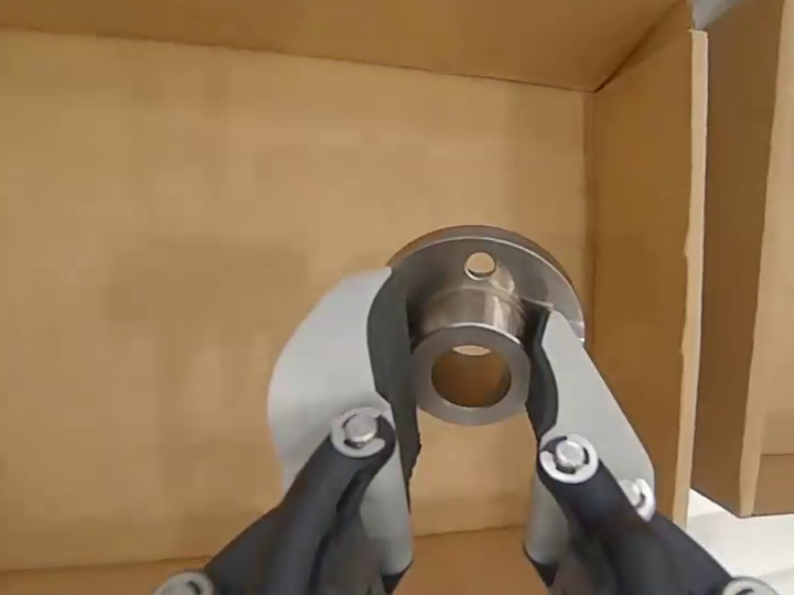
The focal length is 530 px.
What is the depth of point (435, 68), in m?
0.215
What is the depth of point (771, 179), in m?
0.193
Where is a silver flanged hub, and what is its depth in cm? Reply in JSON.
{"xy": [476, 285], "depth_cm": 12.4}
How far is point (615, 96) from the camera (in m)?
0.220
